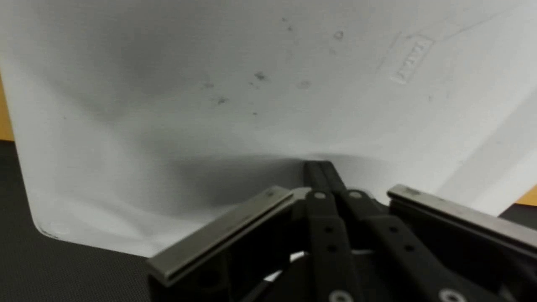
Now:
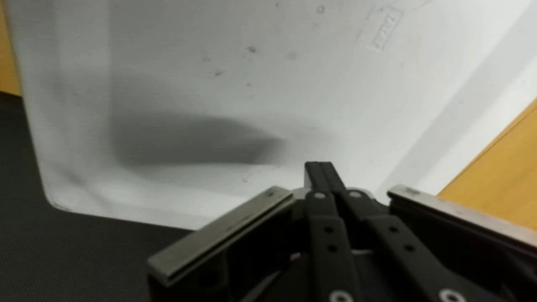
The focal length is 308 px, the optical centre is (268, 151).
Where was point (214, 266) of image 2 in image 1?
on the gripper
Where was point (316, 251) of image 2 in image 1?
on the gripper
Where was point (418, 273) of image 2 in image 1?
on the gripper
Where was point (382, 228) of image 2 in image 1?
on the gripper
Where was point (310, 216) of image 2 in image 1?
on the gripper
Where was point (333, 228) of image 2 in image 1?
on the gripper
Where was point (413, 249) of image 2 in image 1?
on the gripper
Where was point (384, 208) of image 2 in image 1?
on the gripper
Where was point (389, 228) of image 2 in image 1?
on the gripper
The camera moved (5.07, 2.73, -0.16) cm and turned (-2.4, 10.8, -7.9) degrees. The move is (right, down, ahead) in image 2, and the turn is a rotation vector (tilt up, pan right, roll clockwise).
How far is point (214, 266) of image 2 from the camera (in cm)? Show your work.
In image 1: it moves with the camera, so can't triangulate
Depth ≈ 8.9 cm
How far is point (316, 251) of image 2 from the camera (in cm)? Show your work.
In image 1: it moves with the camera, so can't triangulate
Depth ≈ 9.4 cm
